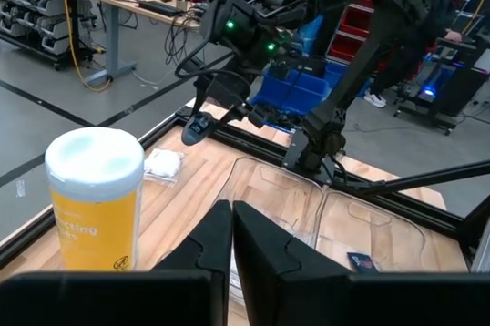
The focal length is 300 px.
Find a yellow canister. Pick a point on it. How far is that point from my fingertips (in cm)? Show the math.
Where the fingertips would meet: pixel (232, 216), depth ≈ 11.0 cm
Yellow canister: pixel (96, 209), depth ≈ 31.5 cm
Forward = object depth - fingertip depth = 31.5 - 11.0 = 20.5 cm
Right of the fingertips ≈ -12.7 cm
Down from the fingertips ≈ 2.9 cm
Straight-line distance = sqrt(forward^2 + right^2 + down^2) = sqrt(20.5^2 + (-12.7)^2 + 2.9^2) = 24.3 cm
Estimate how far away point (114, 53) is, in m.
2.790
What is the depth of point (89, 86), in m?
2.678
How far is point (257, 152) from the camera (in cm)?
76.7
